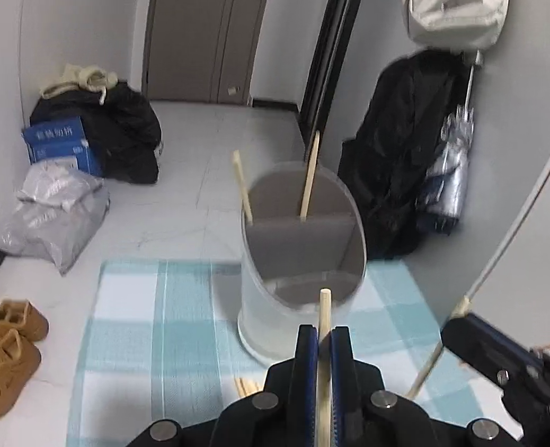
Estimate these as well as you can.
Depth-wise, the translucent white utensil holder at x=280, y=313 or the counter at x=131, y=319: which comes first? Answer: translucent white utensil holder
Given the dark coat at x=402, y=150 and the spot at pixel x=189, y=399, return the one closer to the camera. Answer: spot at pixel x=189, y=399
Which has the lower depth value, the folded silver umbrella at x=452, y=166 or the blue box at x=62, y=150? Answer: folded silver umbrella
If you measured from the camera, would the grey plastic package at x=52, y=218 or the spot at pixel x=144, y=232 be closer? Answer: grey plastic package at x=52, y=218
Which one's further back, the spot at pixel x=345, y=119 or the spot at pixel x=169, y=381? Answer: spot at pixel x=345, y=119
Next: the spot at pixel x=178, y=50 or the spot at pixel x=366, y=172, which is closer to the camera? Answer: spot at pixel x=366, y=172
What's the z-distance of the spot at pixel x=521, y=415 from the camera? Answer in cm. Roughly is fine. Leave out the unit. Answer: 8
What is the distance between the blue box at x=62, y=150 and the translucent white utensil holder at x=280, y=313, measured point to point? Answer in cm. Roughly is fine. Leave out the unit. Answer: 121
